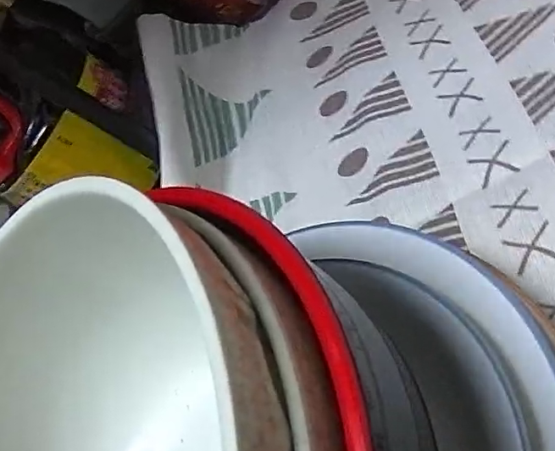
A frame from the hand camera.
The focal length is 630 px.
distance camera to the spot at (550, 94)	25.4 centimeters.
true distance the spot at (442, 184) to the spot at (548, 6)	11.1 centimeters.
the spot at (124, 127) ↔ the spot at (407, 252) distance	19.0 centimeters.
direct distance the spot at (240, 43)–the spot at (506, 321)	30.7 centimeters.
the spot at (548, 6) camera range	27.9 centimeters.
